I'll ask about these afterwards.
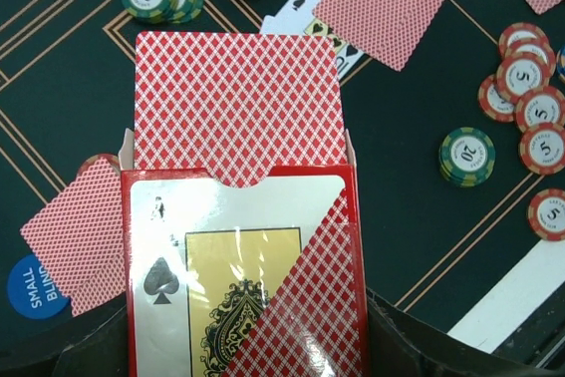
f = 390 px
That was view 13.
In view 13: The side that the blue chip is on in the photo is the left.
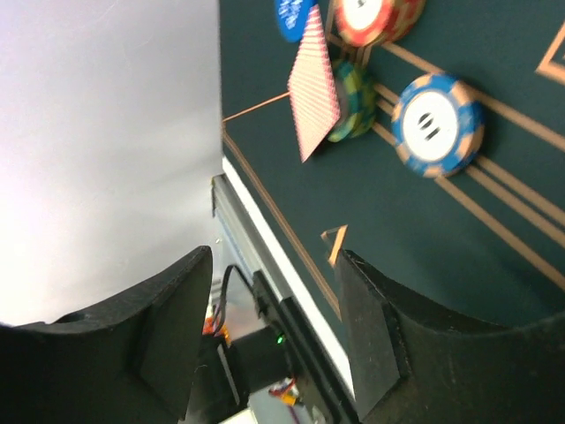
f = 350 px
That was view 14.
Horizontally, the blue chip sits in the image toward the right.
